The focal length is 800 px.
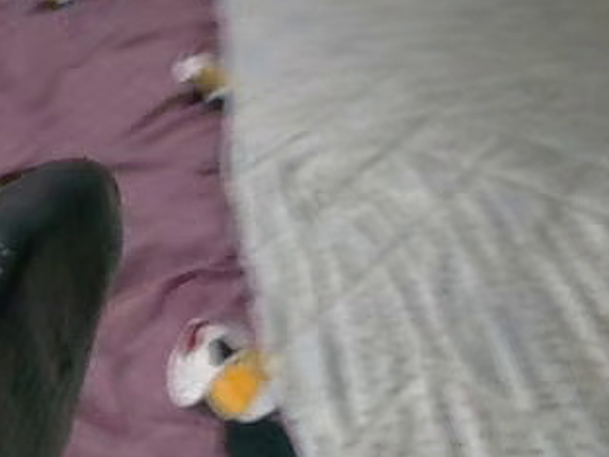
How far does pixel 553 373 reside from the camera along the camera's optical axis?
60.9cm

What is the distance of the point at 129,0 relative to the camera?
107.4 centimetres

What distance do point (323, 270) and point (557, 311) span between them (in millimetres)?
199

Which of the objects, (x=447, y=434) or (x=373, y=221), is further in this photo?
(x=373, y=221)

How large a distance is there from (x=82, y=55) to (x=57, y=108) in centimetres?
10.9

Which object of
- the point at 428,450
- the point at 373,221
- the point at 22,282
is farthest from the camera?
the point at 373,221

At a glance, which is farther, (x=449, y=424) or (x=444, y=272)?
(x=444, y=272)

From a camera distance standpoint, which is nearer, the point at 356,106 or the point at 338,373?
the point at 338,373

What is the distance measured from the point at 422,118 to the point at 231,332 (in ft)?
1.395

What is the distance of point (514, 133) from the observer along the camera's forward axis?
0.898 m

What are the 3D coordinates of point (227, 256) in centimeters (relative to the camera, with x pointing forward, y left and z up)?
(65.7, 6.3, -2.2)

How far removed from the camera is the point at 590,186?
81.8 centimetres

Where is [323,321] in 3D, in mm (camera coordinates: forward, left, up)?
(645, -14, -73)

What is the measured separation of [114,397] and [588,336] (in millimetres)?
367

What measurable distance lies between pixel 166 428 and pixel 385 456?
0.146 metres

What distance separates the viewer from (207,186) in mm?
743

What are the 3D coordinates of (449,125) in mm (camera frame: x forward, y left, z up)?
(904, -166, 117)

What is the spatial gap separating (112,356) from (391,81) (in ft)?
1.820

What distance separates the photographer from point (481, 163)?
0.845 m

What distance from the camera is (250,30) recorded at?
3.608 feet

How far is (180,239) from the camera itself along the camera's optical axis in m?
0.660

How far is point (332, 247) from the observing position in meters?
0.721

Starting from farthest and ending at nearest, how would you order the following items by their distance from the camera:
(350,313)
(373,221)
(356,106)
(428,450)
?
(356,106) > (373,221) > (350,313) > (428,450)
